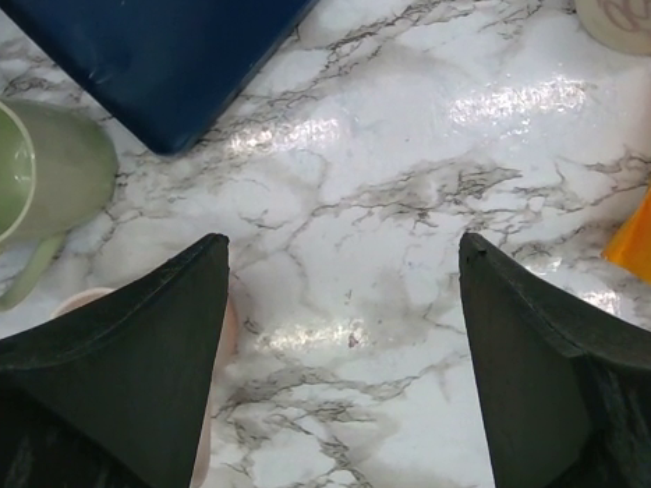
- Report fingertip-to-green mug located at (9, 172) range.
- ~31.9 centimetres
